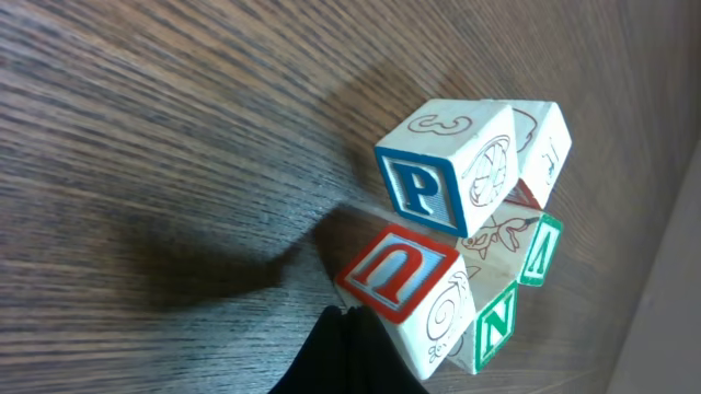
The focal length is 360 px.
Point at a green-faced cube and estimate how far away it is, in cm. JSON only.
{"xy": [515, 241], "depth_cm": 14.0}
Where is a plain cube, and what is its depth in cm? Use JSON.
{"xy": [543, 141], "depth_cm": 12.1}
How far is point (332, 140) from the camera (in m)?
0.100
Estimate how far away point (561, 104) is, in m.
0.197
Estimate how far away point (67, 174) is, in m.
0.063
